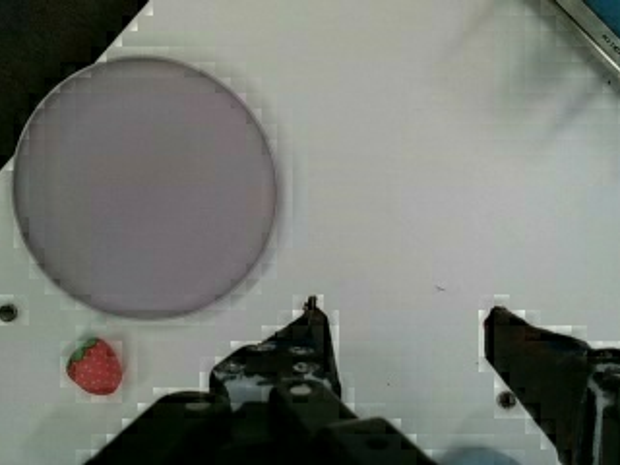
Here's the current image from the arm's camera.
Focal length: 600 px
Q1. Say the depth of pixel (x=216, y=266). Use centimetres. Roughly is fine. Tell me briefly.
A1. The depth of pixel (x=216, y=266) is 52 centimetres.

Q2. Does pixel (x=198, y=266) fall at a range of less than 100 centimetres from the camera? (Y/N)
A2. Y.

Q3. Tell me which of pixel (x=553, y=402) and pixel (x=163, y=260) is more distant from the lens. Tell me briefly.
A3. Of pixel (x=553, y=402) and pixel (x=163, y=260), the one farther from the camera is pixel (x=163, y=260).

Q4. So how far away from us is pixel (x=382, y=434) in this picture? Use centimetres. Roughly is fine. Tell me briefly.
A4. From the viewpoint of this photo, pixel (x=382, y=434) is 9 centimetres away.

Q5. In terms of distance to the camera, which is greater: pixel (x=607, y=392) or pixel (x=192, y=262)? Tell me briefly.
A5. Comparing how far pixel (x=607, y=392) and pixel (x=192, y=262) are from the camera, the farther is pixel (x=192, y=262).

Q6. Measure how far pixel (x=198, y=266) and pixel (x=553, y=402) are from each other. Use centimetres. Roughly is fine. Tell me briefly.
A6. The distance separating pixel (x=198, y=266) and pixel (x=553, y=402) is roughly 41 centimetres.

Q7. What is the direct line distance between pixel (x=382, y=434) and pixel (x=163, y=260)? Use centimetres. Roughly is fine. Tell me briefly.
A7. Between pixel (x=382, y=434) and pixel (x=163, y=260), the distance is 45 centimetres.

